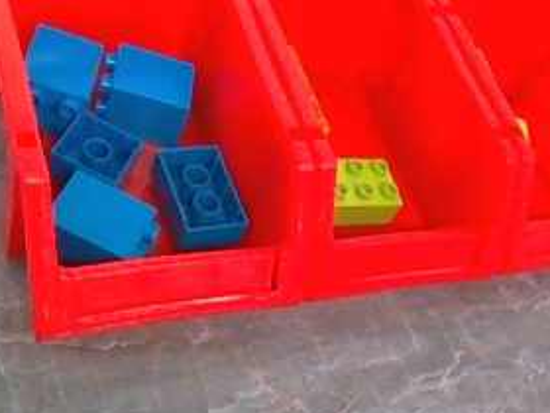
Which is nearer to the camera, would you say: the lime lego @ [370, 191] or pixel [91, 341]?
pixel [91, 341]

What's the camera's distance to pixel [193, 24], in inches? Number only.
16.6

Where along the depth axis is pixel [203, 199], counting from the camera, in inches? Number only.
15.0

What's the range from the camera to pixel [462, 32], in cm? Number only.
44.3

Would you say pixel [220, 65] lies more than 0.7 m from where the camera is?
nope

